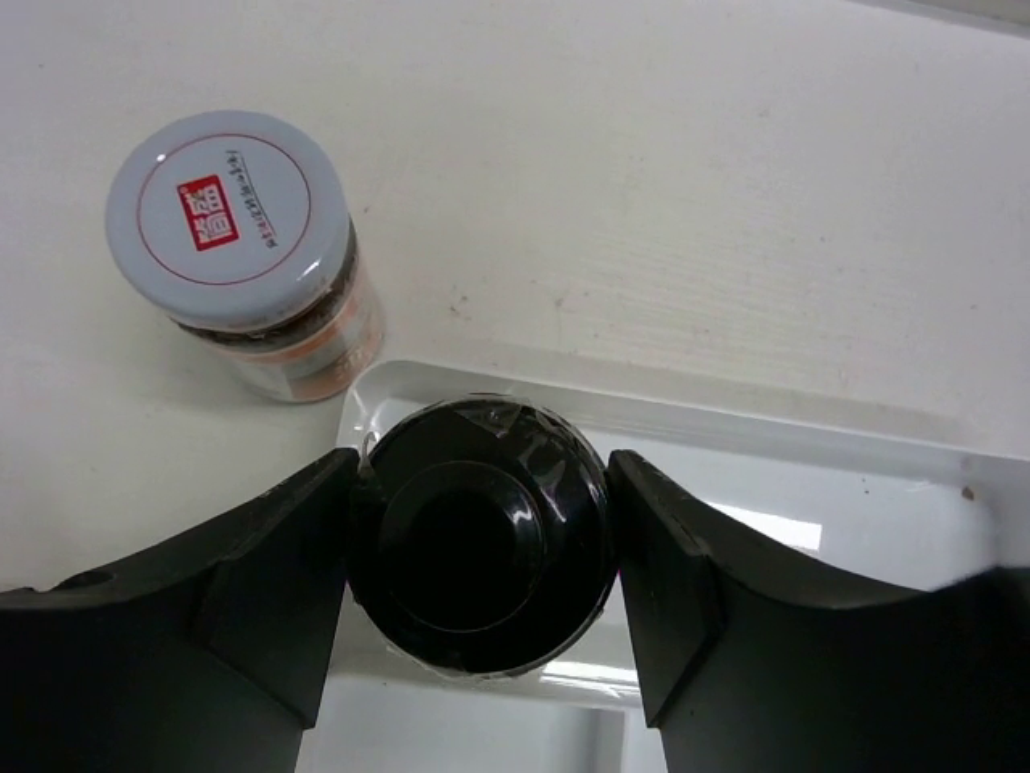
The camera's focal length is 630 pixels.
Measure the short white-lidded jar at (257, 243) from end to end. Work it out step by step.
True size ≈ 10.1 cm
Endpoints: (141, 145), (378, 345)
Size in the image = √((378 − 141)² + (345 − 145)²) = 310 px
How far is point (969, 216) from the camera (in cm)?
29.8
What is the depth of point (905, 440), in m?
0.25
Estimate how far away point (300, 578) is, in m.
0.11
